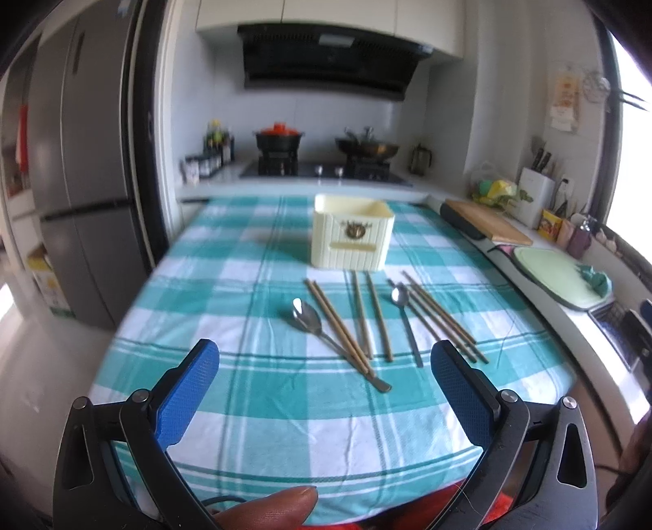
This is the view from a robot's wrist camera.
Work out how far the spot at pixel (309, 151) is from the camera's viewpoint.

around 52.9 in

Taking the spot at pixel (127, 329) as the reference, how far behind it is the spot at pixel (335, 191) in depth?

around 23.5 in

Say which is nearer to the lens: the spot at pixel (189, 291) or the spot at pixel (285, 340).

the spot at pixel (285, 340)

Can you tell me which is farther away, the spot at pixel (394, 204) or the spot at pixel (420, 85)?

the spot at pixel (420, 85)

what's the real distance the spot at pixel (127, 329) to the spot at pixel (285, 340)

around 11.1 in

